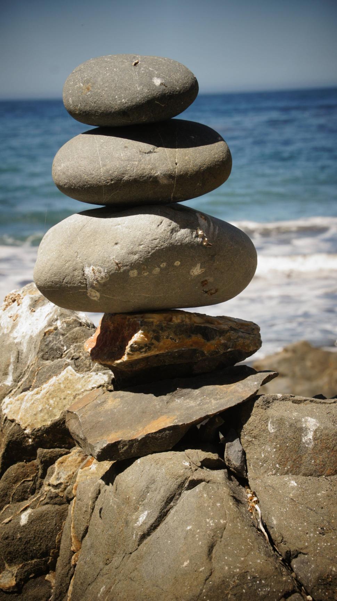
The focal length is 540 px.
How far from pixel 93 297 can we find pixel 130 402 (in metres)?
0.74

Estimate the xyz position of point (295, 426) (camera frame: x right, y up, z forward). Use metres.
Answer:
(0.75, -0.74, 3.20)

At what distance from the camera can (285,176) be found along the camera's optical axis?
1880 cm

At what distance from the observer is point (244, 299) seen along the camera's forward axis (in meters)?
8.98

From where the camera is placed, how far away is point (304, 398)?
3.38 m

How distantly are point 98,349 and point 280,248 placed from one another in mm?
8797

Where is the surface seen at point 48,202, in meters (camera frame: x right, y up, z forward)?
(-3.50, 2.85, 15.83)

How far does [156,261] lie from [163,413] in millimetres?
939

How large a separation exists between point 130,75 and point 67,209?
12.4 metres

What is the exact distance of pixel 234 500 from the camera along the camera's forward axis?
9.78 feet

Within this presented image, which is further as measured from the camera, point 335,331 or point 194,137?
point 335,331

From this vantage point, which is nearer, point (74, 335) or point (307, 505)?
point (307, 505)

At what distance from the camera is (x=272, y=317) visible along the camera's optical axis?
8281mm

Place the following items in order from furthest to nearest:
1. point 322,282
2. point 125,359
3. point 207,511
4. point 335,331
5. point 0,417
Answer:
point 322,282, point 335,331, point 0,417, point 125,359, point 207,511

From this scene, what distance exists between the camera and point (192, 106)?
35.6 metres

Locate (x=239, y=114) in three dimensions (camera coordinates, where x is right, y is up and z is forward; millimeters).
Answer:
(4210, 10992, 32094)

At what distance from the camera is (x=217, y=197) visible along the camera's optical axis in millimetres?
16422

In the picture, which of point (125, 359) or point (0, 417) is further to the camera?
point (0, 417)

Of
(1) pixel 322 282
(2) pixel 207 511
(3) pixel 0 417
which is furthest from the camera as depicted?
(1) pixel 322 282

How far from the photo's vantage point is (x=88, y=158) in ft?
10.8

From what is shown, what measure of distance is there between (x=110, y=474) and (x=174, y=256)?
1.41m

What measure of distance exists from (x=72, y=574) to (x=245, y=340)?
185 centimetres

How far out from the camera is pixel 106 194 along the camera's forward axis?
333cm
